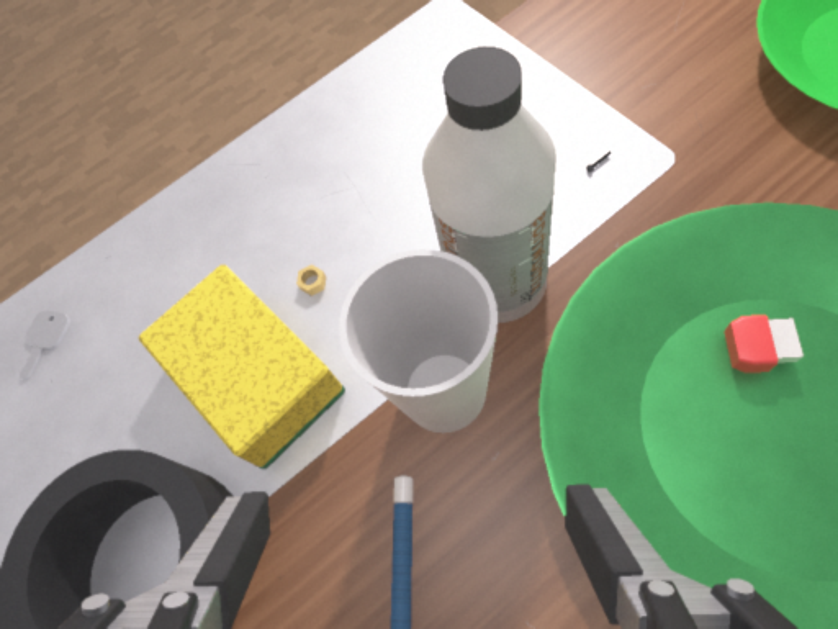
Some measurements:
Q1. Is the gripper's aim off the pen by no more than 2 inches?
A1. no

Q2. Give the along-axis distance from the fingertip plane to the cup.
A2. 6.8 inches

Q3. Closer to the TCP: the point at x=832, y=395 or the plate @ x=702, y=418?
A3. the plate @ x=702, y=418

Q4. How far forward along the approach axis does the plug sit relative to the gripper's fingertips?
A4. 6.0 inches

Q5. Along the gripper's forward direction, how far do the fingertips have left to the nut?
A5. 9.4 inches

Q6. You're looking through the wrist camera. How would you move to aim straight at the nut?
A6. left 2.7 inches, up 1.3 inches

Q7. With respect to the gripper, is the roll of tape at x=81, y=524 located on the left or on the right?
A7. left

Q8. How far are the tips of the gripper jaws from the bottle?
A8. 5.6 inches

